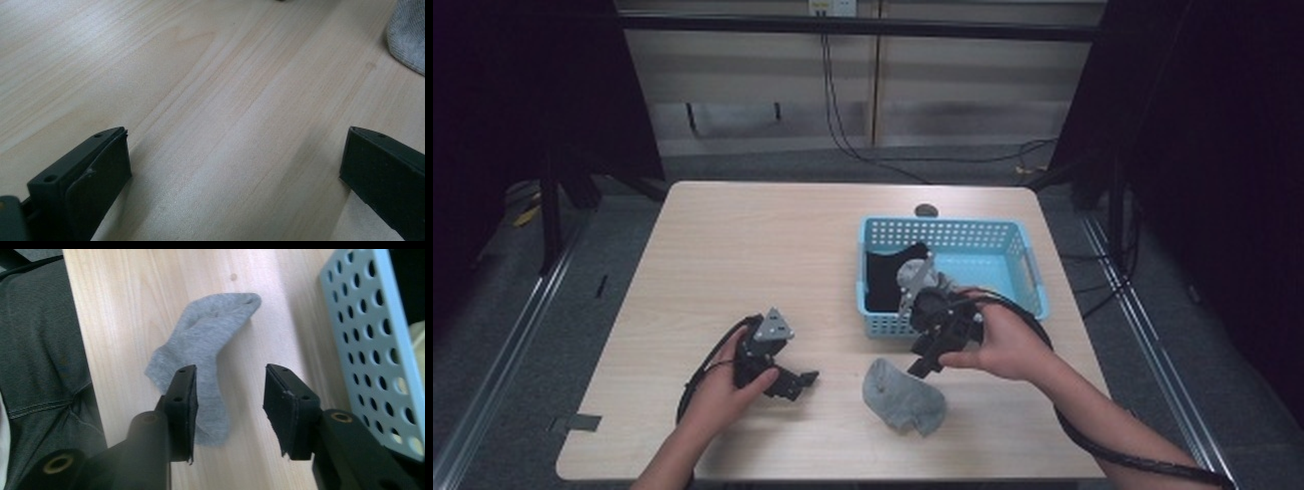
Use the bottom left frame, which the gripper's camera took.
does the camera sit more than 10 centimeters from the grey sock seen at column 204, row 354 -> yes
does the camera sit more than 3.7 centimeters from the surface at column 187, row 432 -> yes
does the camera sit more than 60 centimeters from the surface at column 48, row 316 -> no
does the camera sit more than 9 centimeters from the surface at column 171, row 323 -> yes
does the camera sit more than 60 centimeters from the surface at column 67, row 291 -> no
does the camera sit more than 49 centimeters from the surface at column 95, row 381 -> no
